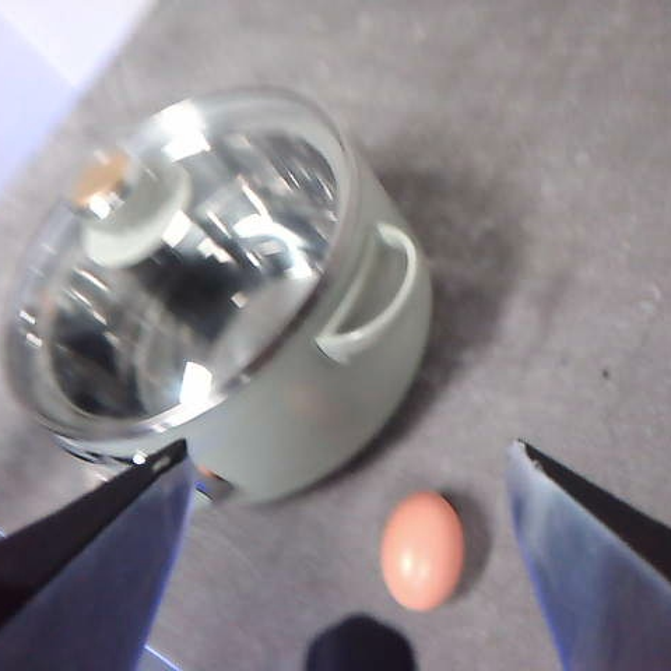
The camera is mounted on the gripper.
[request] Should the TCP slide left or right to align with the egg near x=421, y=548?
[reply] right
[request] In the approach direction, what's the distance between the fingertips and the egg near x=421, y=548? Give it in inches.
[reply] 6
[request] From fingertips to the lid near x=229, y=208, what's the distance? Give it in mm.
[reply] 343
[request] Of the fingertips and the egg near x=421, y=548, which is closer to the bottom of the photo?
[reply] the egg near x=421, y=548
